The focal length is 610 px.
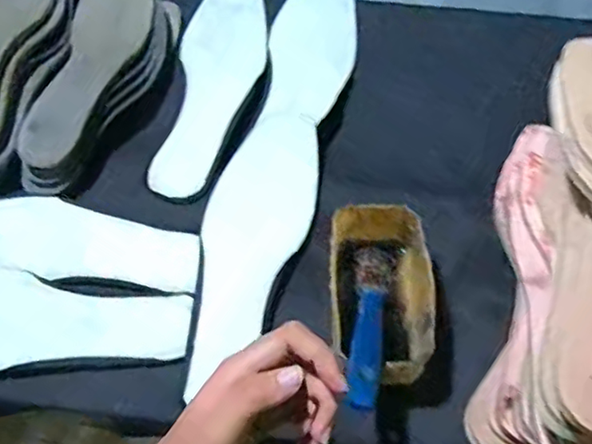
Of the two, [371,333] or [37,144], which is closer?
[371,333]

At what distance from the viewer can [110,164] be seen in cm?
57.0

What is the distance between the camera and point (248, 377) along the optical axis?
310 millimetres

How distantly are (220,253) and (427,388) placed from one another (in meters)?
0.20

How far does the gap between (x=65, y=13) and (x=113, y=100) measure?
0.12m

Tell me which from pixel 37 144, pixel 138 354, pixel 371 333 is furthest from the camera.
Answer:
pixel 37 144

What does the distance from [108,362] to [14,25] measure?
1.092 feet

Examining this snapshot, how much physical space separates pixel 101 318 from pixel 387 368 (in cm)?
24.1

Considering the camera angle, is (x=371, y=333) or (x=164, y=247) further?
(x=164, y=247)

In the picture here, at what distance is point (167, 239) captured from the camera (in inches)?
20.46

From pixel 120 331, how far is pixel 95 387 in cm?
4.9

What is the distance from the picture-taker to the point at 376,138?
0.61 meters

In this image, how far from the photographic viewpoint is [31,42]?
0.59 meters

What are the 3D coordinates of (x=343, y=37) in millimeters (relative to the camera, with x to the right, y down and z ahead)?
(48, -185, 613)

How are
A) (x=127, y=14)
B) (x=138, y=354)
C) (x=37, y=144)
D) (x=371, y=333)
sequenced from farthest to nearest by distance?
1. (x=127, y=14)
2. (x=37, y=144)
3. (x=138, y=354)
4. (x=371, y=333)

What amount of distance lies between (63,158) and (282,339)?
325 mm

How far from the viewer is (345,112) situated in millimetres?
619

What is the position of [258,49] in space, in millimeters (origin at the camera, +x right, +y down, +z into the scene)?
(-38, -175, 621)

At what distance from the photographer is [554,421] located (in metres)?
0.36

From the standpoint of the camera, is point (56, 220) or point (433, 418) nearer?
point (433, 418)

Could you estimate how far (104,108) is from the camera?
0.57 meters

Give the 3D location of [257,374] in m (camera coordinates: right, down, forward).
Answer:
(-0.019, 0.077, 0.308)

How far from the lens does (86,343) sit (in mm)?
501
